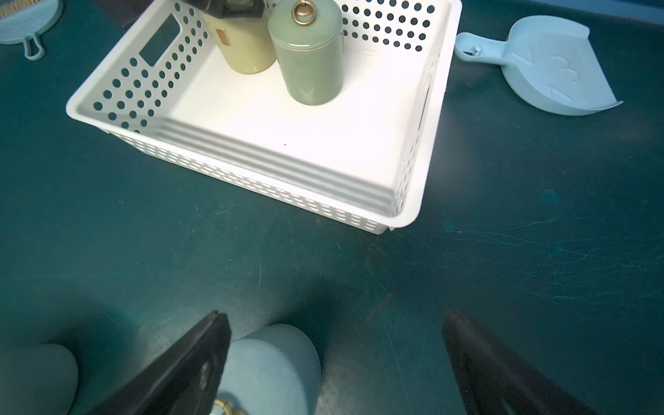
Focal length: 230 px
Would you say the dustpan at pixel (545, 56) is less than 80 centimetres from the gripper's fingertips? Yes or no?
Yes.
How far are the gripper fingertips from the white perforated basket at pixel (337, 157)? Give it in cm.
Approximately 21.9 centimetres.
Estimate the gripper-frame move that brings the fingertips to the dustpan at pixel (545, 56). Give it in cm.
28.9 centimetres right, 10.7 centimetres up, 31.0 centimetres forward.
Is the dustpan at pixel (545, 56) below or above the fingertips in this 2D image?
Above.
